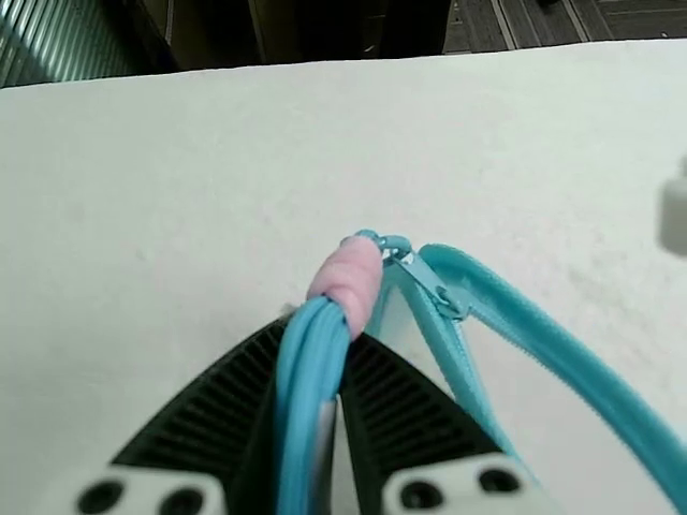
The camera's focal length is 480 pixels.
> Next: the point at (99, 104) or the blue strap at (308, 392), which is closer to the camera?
the blue strap at (308, 392)
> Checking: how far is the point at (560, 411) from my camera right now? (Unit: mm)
336 millimetres
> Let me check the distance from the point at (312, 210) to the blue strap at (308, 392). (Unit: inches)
13.5 inches
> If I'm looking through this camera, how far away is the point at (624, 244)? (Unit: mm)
401 millimetres
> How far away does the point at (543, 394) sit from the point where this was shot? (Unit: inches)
13.5 inches
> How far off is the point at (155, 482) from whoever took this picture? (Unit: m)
0.076 metres
